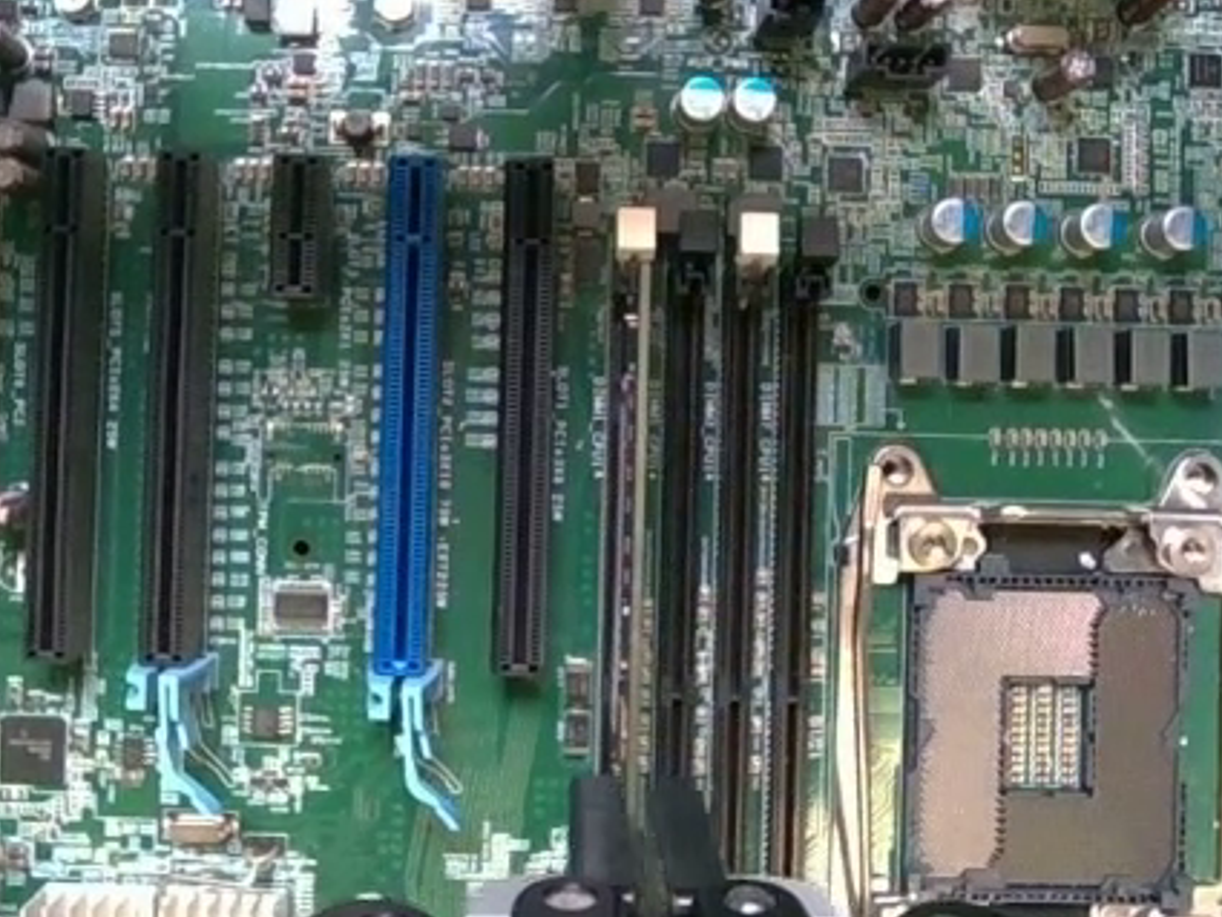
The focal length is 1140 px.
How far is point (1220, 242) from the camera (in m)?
0.208
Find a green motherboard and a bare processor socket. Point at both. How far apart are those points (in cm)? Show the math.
Green motherboard: pixel (1016, 176), depth ≈ 20.8 cm
Bare processor socket: pixel (1045, 728), depth ≈ 20.3 cm
Gap across the image ≈ 10.1 cm
Depth gap = 20.8 - 20.3 = 0.5 cm
Total distance = √(gap across the image² + depth gap²) = √(10.1² + 0.5²) = 10.1 cm
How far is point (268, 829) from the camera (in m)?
0.203
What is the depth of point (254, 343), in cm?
20.6
